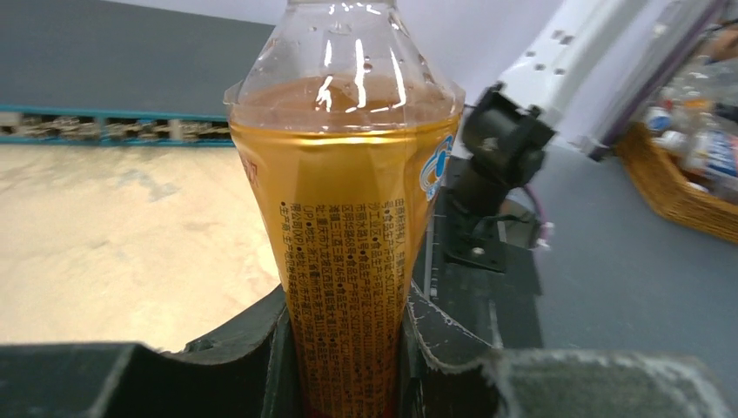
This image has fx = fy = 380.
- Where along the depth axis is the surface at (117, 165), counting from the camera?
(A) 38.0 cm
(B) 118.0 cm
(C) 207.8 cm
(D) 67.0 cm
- A
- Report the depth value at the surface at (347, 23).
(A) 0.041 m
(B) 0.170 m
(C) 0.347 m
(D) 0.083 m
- D
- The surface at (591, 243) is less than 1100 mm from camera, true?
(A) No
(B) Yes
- B
